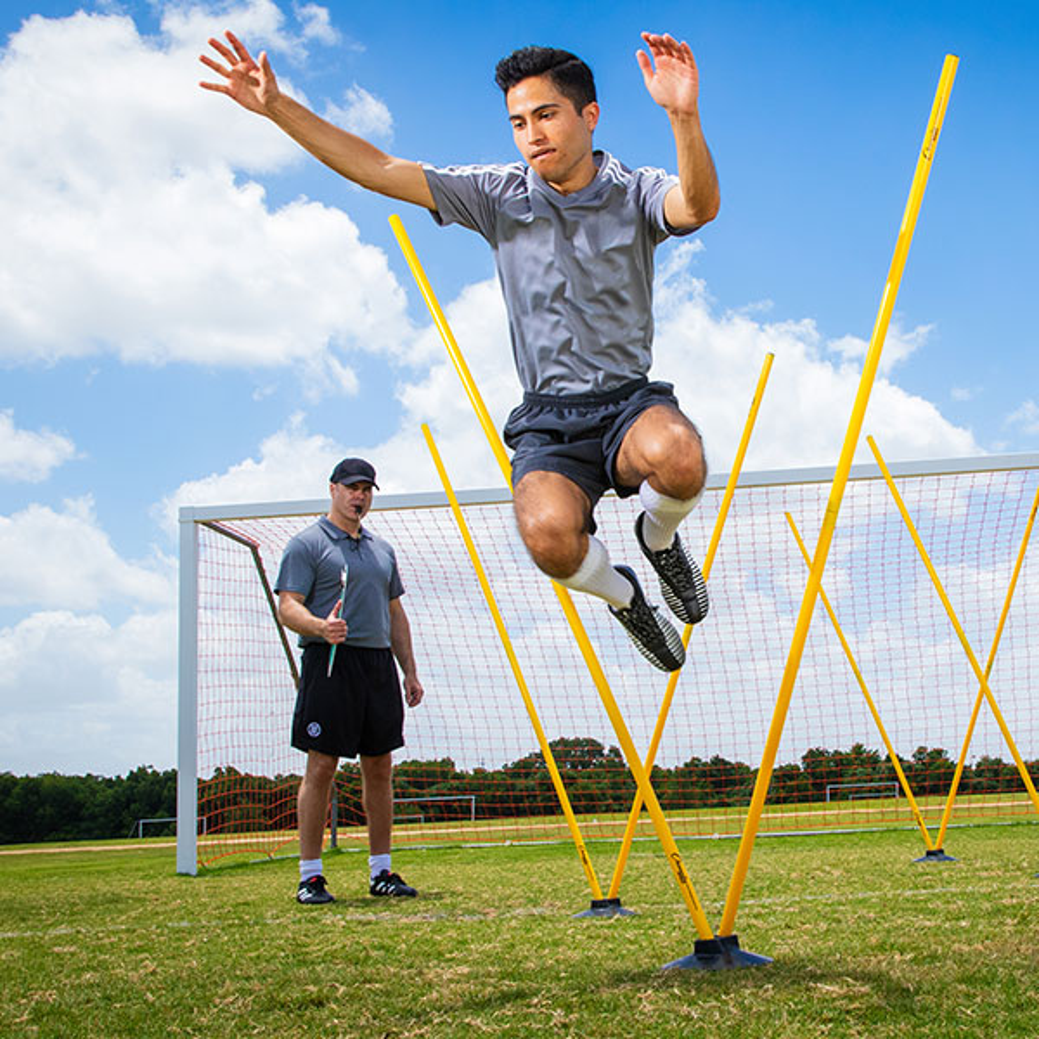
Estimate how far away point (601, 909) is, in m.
3.445
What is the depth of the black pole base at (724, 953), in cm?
238.5
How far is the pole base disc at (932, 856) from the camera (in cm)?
498.0
